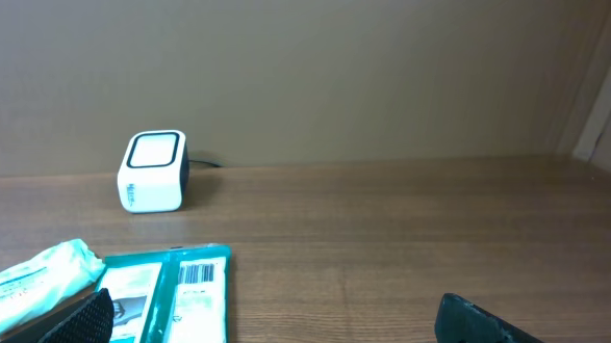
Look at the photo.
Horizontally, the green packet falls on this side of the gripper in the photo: left
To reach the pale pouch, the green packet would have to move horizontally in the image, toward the left.
